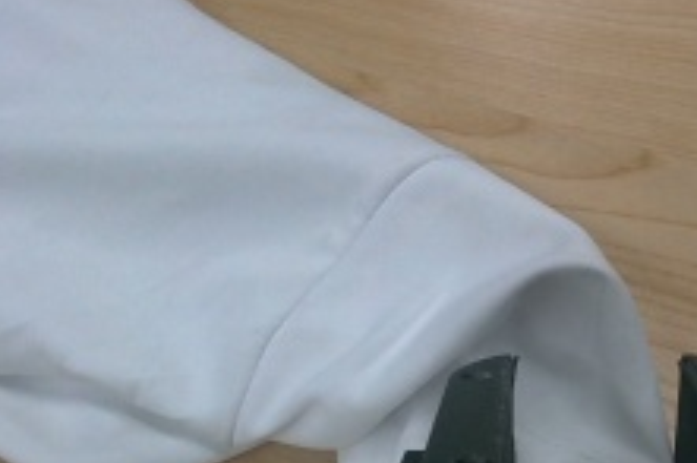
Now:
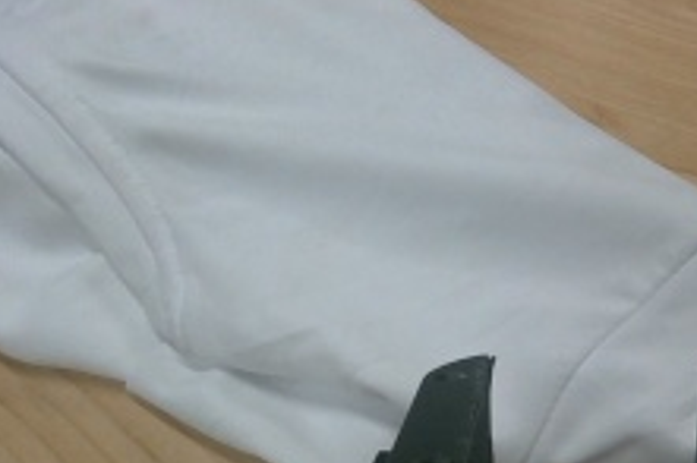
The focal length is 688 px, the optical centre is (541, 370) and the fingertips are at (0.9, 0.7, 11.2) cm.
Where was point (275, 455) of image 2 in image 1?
[11, 452]
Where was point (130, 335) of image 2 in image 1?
out of view
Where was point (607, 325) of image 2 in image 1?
[306, 285]
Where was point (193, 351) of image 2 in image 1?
out of view
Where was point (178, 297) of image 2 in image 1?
out of view
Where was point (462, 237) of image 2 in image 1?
[173, 216]
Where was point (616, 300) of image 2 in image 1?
[320, 257]
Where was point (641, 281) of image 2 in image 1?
[341, 234]
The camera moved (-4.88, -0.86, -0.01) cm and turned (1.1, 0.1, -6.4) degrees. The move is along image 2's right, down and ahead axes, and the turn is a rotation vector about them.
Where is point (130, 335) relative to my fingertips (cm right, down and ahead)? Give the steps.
Match in image 1: out of view, so can't triangulate
Depth ~ 15.8 cm
Right of the camera = (x - centre x) * depth / focal length = (130 - 541) * 15.8 / 688 = -9.4 cm
Down from the camera = (y - centre y) * depth / focal length = (335 - 370) * 15.8 / 688 = -0.8 cm
From the fingertips = (right, down, depth) - fingertips = (-9.4, -0.8, 15.8) - (0.9, 0.7, 11.2) = (-10.3, -1.5, 4.6) cm
Between the fingers? no
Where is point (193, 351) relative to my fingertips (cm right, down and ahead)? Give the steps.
Match in image 1: out of view, so can't triangulate
Depth ~ 14.8 cm
Right of the camera = (x - centre x) * depth / focal length = (193 - 541) * 14.8 / 688 = -7.5 cm
Down from the camera = (y - centre y) * depth / focal length = (351 - 370) * 14.8 / 688 = -0.4 cm
From the fingertips = (right, down, depth) - fingertips = (-7.5, -0.4, 14.8) - (0.9, 0.7, 11.2) = (-8.4, -1.1, 3.6) cm
Between the fingers? no
